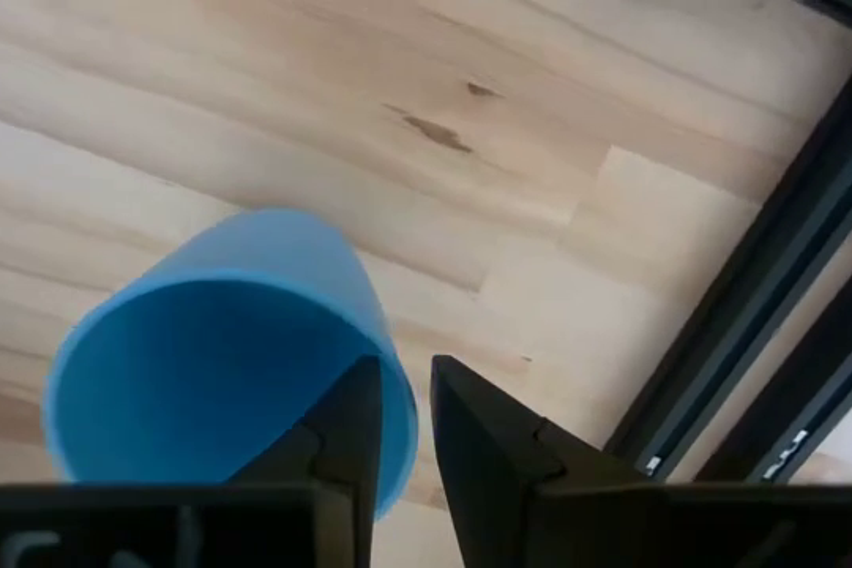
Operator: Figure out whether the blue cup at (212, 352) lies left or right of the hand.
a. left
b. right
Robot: a.
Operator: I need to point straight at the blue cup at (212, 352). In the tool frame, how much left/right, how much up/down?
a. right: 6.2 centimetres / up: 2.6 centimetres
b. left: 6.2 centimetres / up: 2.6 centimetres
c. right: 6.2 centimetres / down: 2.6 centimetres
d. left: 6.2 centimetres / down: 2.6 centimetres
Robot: d.
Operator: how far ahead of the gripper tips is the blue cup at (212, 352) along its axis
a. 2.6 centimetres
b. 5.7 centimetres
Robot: b.
